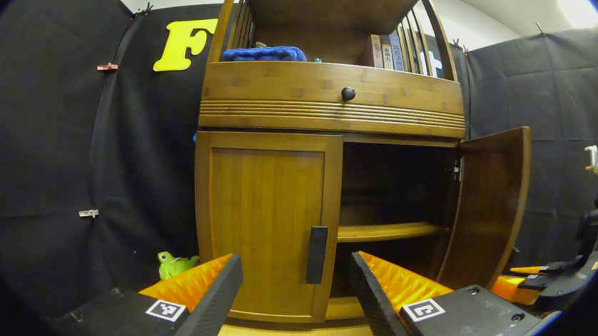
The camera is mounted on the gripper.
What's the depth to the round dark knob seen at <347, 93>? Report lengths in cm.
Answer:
38.4cm
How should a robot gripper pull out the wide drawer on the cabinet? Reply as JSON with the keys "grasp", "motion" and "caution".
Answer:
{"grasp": "close the fingers around the round dark knob", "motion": "pull straight out towards the camera", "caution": "pull slowly and keep the drawer level so it doesn't jam"}
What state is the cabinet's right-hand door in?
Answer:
Wide open
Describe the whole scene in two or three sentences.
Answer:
A wooden cabinet stands in front of dark hanging sheets, with a drawer above a lower compartment and a row of books and a blue cloth higher up. A yellow letter F hangs on the left, and a green plush toy sits low down beside the cabinet. Two gripper fingers with orange pads and printed square markers reach in from the bottom of the view.
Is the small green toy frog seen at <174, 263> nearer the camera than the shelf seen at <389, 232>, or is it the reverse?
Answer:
the shelf
